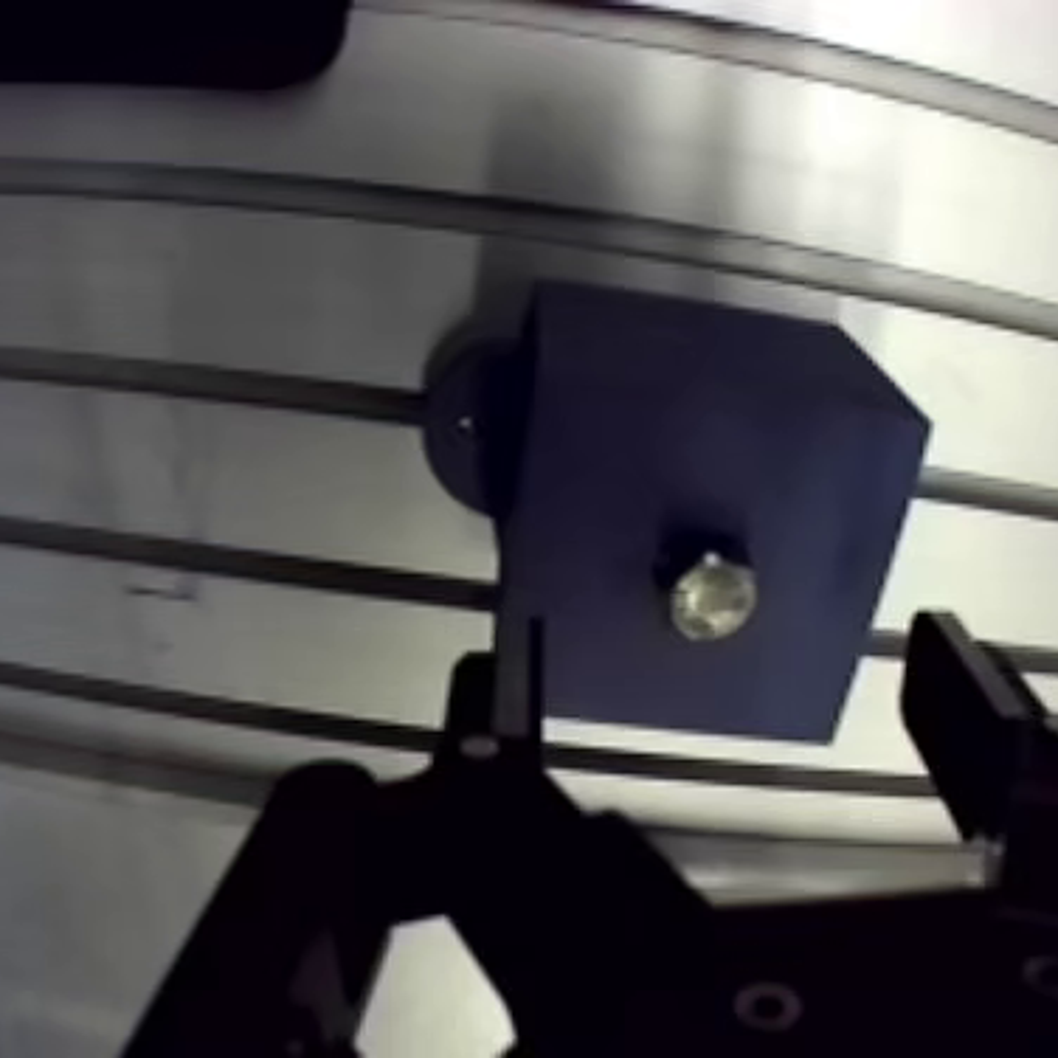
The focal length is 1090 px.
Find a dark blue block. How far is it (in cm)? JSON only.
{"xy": [727, 440], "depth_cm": 19.5}
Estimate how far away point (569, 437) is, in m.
0.194
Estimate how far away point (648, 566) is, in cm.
20.5
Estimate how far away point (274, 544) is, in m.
0.280
